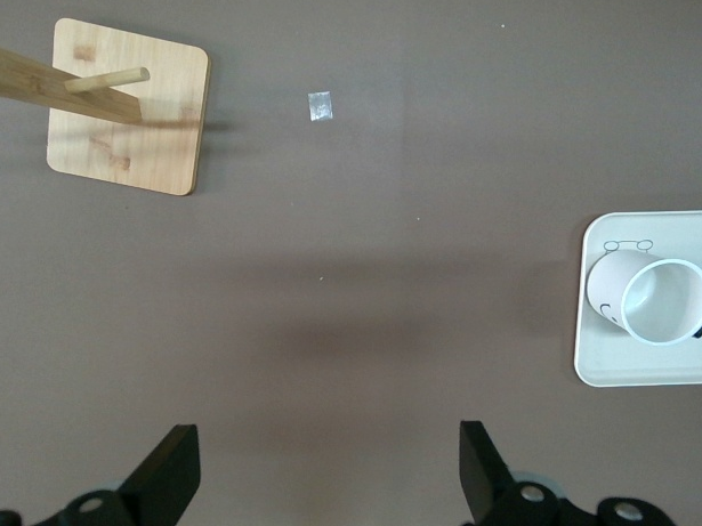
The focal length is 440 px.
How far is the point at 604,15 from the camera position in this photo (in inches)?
18.55

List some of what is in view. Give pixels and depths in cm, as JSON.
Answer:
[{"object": "wooden stand", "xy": [129, 106], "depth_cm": 46.2}, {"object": "tray", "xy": [596, 369], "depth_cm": 54.6}, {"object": "cup", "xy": [659, 305], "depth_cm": 51.0}]

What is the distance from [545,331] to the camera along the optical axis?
1.772ft

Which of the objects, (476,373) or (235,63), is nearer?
(235,63)

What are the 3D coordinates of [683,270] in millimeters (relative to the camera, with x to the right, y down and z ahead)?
(353, 8, 459)

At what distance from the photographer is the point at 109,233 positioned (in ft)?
1.701

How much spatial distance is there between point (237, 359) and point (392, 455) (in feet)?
0.770

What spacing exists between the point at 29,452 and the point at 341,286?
1.505ft

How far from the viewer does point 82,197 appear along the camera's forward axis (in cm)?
51.1

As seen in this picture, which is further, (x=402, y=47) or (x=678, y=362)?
(x=678, y=362)

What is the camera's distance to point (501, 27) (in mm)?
474

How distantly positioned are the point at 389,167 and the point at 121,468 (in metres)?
0.514

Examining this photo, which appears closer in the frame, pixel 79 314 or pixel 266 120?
pixel 266 120

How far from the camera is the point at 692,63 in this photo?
480 mm

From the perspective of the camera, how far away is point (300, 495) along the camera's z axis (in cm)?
58.4

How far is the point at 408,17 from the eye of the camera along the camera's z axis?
0.473 m

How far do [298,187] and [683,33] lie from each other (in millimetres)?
456

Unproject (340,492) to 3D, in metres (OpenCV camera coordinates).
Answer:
(-0.013, 0.304, 0.582)
